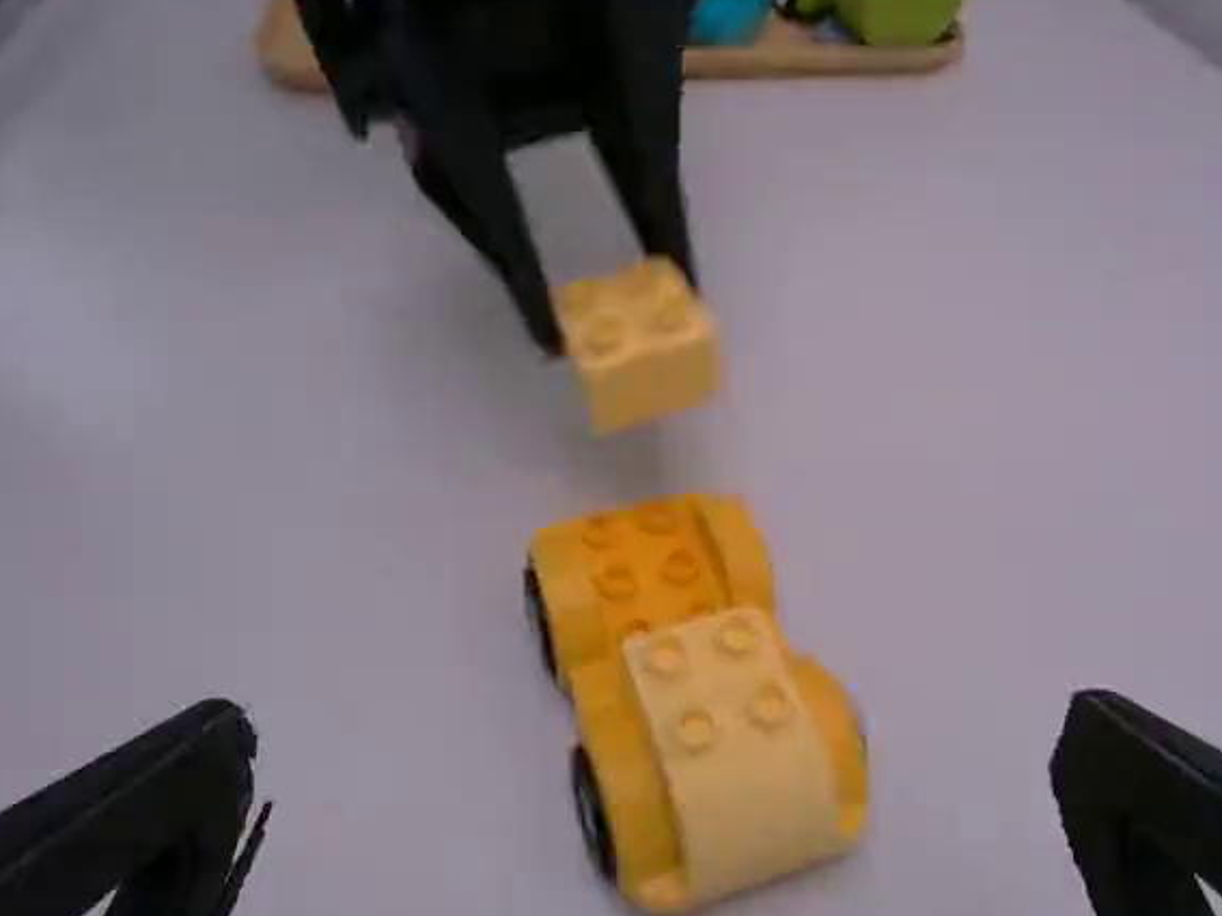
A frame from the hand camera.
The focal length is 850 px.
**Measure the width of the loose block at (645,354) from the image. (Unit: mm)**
34 mm

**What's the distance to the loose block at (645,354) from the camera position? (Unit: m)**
0.188 m

